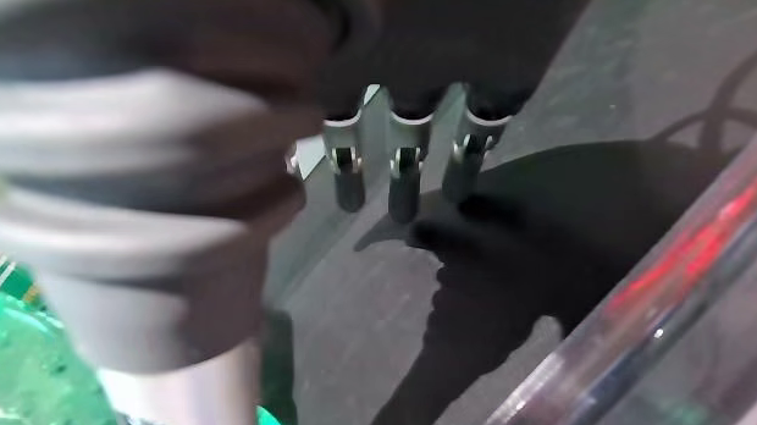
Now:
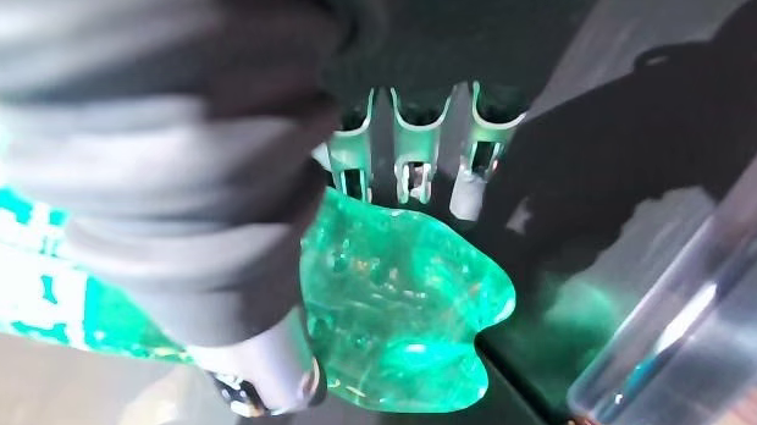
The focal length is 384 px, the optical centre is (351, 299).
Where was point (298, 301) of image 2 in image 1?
on the gripper
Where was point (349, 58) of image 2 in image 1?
on the gripper
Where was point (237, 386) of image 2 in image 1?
on the gripper
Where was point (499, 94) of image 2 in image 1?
on the gripper
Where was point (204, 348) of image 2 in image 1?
on the gripper
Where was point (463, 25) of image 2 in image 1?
on the gripper
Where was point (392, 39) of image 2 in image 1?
on the gripper
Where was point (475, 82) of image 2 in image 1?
on the gripper
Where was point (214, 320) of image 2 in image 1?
on the gripper
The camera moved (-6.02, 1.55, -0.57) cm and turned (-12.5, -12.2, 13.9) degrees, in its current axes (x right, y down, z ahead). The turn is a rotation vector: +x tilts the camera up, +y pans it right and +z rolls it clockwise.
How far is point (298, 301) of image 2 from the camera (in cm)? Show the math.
In image 1: it moves with the camera, so can't triangulate
Depth by eye: about 7.3 cm
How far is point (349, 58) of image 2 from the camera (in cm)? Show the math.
In image 1: it moves with the camera, so can't triangulate
Depth by eye: about 6.2 cm
